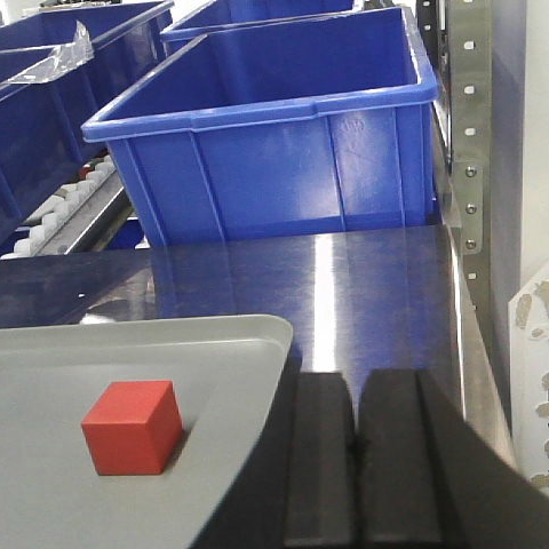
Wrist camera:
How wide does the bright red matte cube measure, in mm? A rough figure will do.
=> Roughly 53 millimetres.
